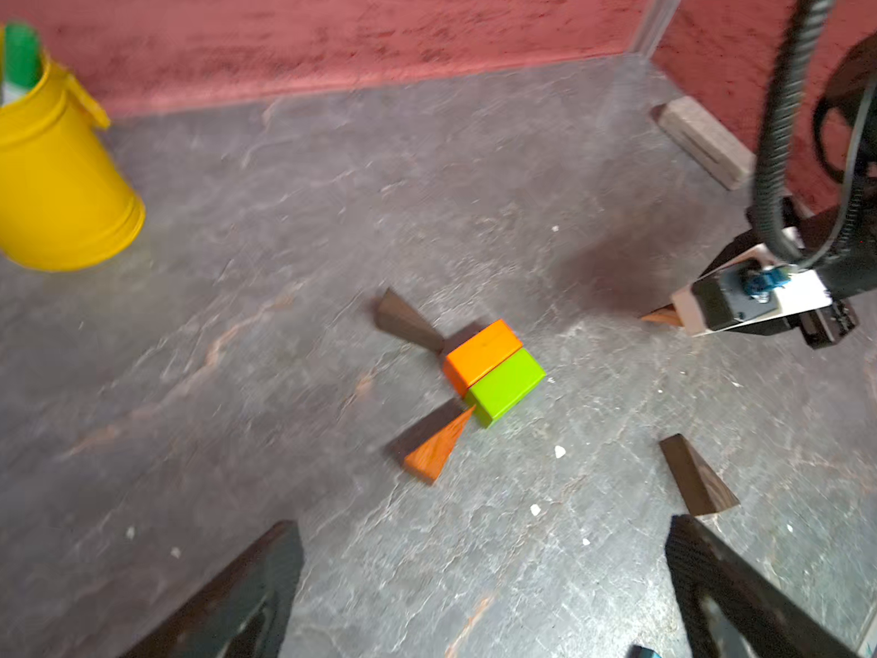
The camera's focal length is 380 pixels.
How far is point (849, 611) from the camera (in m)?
0.307
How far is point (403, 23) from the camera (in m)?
0.479
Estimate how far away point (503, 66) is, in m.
0.601
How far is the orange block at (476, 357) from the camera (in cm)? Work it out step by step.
True size ≈ 6.5 cm
Edge pixels: (449, 380), (510, 329)
Apparent size = sqrt((510 - 449)^2 + (380 - 329)^2) = 80 px
Depth = focal length * true size / apparent size = 380 * 6.5 / 80 = 30.9 cm
